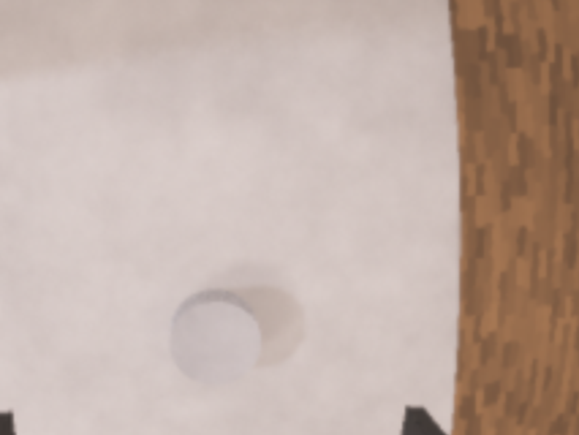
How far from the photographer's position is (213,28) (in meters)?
0.366

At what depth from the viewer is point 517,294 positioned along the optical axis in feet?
3.812

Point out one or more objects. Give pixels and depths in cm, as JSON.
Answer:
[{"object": "cap", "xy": [216, 338], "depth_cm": 39.2}]

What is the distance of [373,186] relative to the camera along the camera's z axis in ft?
1.331

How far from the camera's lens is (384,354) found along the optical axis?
43.8 cm

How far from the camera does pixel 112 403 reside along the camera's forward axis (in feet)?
1.367

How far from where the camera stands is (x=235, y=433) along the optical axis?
437mm

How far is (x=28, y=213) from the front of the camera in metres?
0.375

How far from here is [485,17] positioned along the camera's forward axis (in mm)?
1020
